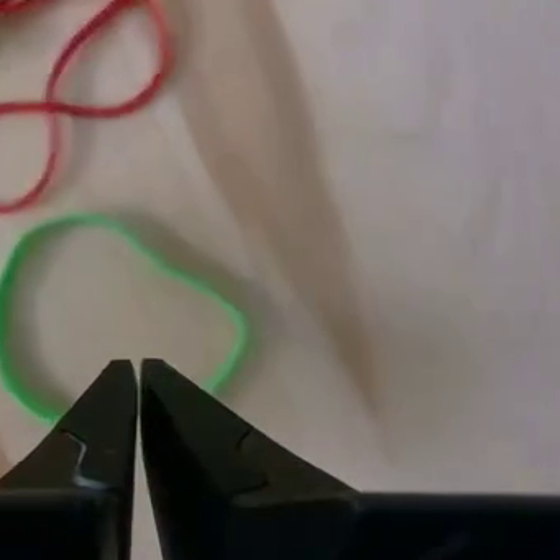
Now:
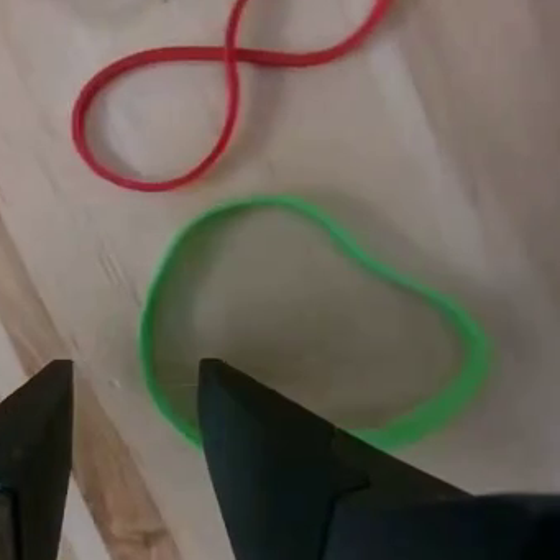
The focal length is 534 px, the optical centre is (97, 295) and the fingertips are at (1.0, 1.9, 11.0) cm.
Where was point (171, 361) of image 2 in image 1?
[18, 348]
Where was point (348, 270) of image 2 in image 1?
[148, 273]
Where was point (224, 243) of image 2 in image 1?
[55, 253]
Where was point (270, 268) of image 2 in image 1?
[89, 272]
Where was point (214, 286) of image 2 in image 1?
[48, 287]
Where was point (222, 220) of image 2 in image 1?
[52, 234]
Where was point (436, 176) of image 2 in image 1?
[209, 201]
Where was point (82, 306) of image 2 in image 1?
out of view
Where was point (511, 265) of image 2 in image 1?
[269, 269]
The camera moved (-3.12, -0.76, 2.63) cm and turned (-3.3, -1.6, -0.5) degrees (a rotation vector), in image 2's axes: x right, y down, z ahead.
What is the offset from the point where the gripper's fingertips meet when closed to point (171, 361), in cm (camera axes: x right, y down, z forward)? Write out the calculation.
In image 1: (18, 348)
Lens distortion: small
Without the rotation = (18, 348) rotated by (3.3, 1.6, 0.5) degrees = (33, 316)
Disparity in x = 33 - 171 = -138 px
Pixels from centre = 33 - 97 = -64 px
Depth = (focal length · move right - pixels from centre · move ahead) / disparity = (534 · (-3.12) - (-64) · 2.63) / (-138) = (-1666.08 - (-168.32)) / (-138) = -1497.76 / (-138) = 10.9 cm
Right of the camera = (x - centre x) · depth / focal length = (171 - 97) · 10.9 / 534 = 1.5 cm
Down from the camera = (y - centre y) · depth / focal length = (361 - 295) · 10.9 / 534 = 1.3 cm
From the fingertips = (right, down, depth) - fingertips = (1.5, 1.3, 10.9) - (1.0, 1.9, 11.0) = (0.5, -0.6, -0.1) cm
Would closing now pinch that exact spot? yes
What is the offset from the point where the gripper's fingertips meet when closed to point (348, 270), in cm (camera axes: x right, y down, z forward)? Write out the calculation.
In image 1: (148, 273)
Lens distortion: small
Without the rotation = (148, 273) rotated by (3.3, 1.6, 0.5) degrees = (164, 242)
Disparity in x = 164 - 348 = -184 px
Pixels from centre = 164 - 97 = 67 px
Depth = (focal length · move right - pixels from centre · move ahead) / disparity = (534 · (-3.12) - 67 · 2.63) / (-184) = (-1666.08 - 176.21) / (-184) = -1842.29 / (-184) = 10.0 cm
Right of the camera = (x - centre x) · depth / focal length = (348 - 97) · 10.0 / 534 = 4.7 cm
Down from the camera = (y - centre y) · depth / focal length = (270 - 295) · 10.0 / 534 = -0.5 cm
From the fingertips = (right, down, depth) - fingertips = (4.7, -0.5, 10.0) - (1.0, 1.9, 11.0) = (3.7, -2.4, -1.0) cm
Would closing now pinch that exact spot? no
